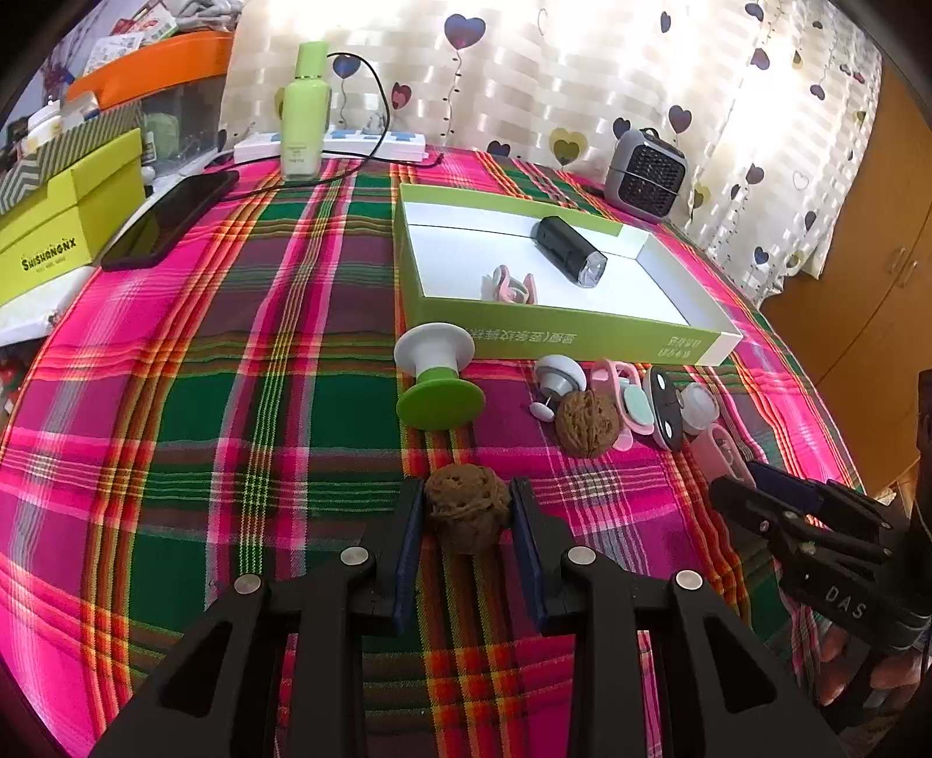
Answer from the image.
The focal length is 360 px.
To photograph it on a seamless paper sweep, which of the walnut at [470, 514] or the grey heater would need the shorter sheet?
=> the walnut
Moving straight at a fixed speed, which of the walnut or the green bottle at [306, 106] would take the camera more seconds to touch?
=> the green bottle
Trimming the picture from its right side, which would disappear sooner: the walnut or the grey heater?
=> the grey heater
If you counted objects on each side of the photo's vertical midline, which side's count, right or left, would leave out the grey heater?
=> left
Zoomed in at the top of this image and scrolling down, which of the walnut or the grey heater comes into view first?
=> the grey heater
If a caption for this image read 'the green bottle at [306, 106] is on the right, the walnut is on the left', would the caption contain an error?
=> yes
